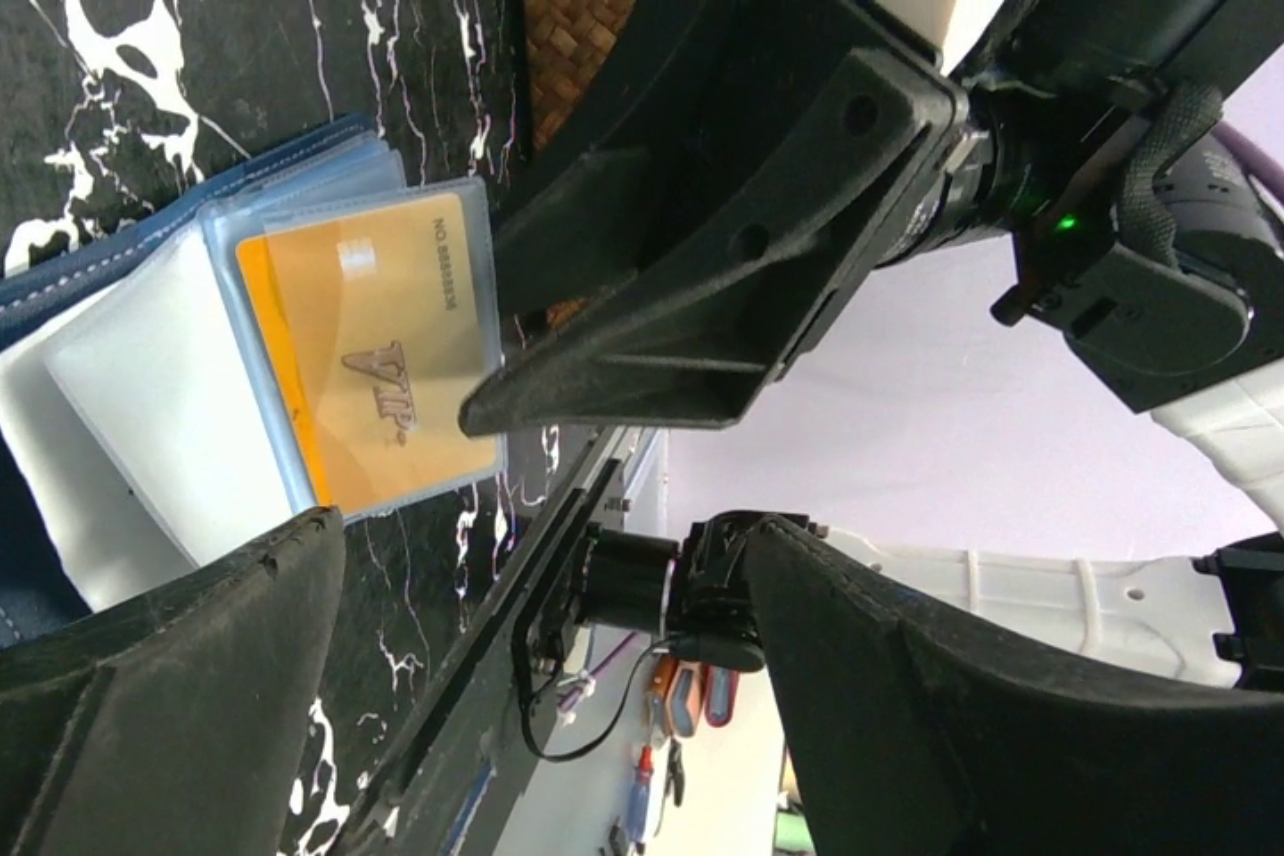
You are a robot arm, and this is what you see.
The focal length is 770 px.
Q: Starting from the middle of the photo, should the arm slide right or left to touch the orange-tan credit card at (355, 280)?
A: Left.
Q: If someone accidentally deleted half the image and the orange-tan credit card at (355, 280) survived, which half went, left or right?
A: Right.
